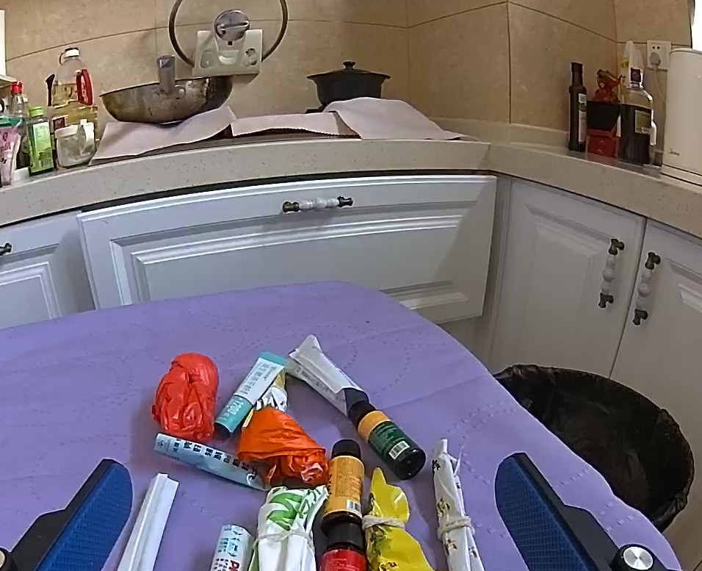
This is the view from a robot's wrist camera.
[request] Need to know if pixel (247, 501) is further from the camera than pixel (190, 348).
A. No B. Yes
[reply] A
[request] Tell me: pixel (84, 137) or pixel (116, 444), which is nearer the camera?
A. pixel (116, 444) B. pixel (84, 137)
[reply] A
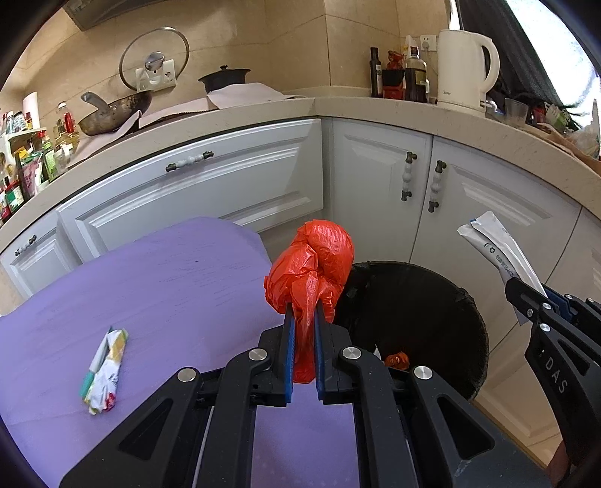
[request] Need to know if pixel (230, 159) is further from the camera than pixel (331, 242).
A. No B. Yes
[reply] B
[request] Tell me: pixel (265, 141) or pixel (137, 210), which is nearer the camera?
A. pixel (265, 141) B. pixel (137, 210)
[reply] B
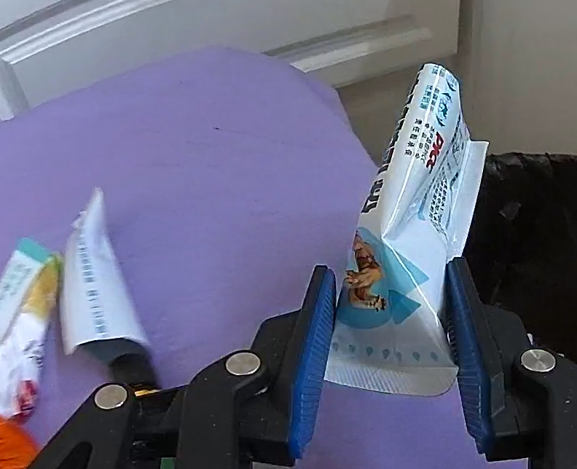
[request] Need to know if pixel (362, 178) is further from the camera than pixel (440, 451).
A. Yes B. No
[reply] A
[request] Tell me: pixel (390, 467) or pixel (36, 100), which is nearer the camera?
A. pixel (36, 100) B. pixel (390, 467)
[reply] B
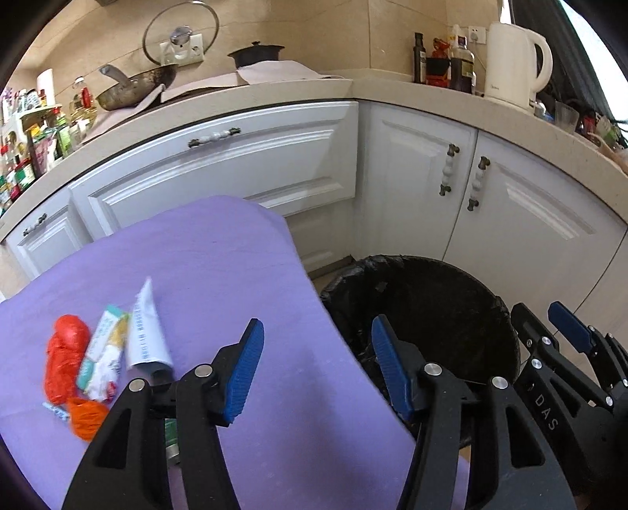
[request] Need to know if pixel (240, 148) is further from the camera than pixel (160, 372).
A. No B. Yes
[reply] B
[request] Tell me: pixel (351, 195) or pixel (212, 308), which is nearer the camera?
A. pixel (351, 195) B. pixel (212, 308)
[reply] B
